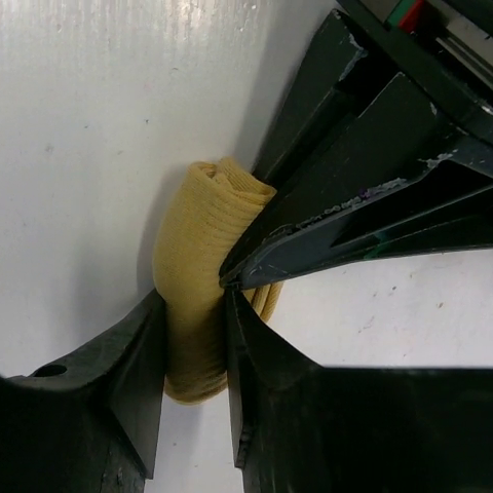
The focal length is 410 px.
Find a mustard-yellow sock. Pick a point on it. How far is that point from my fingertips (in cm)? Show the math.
Where the fingertips would meet: pixel (196, 294), depth ≈ 14.9 cm
Mustard-yellow sock: pixel (204, 241), depth ≈ 11.9 cm
Forward = object depth - fingertip depth = 11.9 - 14.9 = -3.0 cm
Right of the fingertips ≈ 0.4 cm
Down from the fingertips ≈ -1.9 cm
Distance = √(forward² + right² + down²) = √((-3.0)² + 0.4² + (-1.9)²) = 3.6 cm
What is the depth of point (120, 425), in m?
0.07
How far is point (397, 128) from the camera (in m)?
0.08
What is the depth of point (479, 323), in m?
0.20
